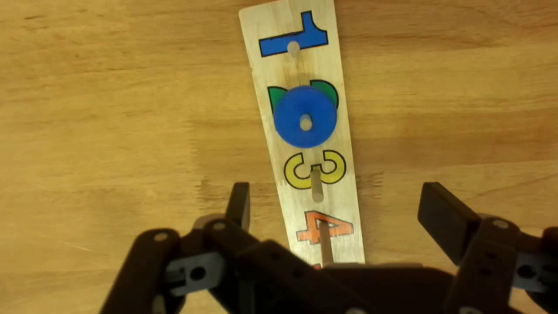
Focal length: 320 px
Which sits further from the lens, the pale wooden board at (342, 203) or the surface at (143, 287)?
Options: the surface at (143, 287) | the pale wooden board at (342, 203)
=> the pale wooden board at (342, 203)
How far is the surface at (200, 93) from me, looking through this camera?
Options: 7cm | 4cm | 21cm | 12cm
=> 21cm
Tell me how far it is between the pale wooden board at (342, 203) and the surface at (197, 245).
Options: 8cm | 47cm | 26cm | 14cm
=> 14cm
